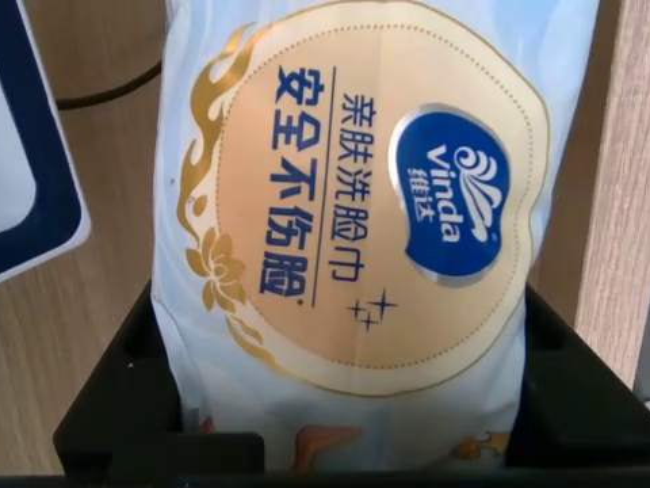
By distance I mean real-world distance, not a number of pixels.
need distance pixel (234,64) to pixel (111,315)

~22.0 cm

what depth is pixel (622,342) at

~23.0 cm

distance camera pixel (234,64)

~7.2 cm

depth of pixel (83,351)

~23.2 cm

How far is it from pixel (569,283) over to pixel (622,342)?

~4.0 cm

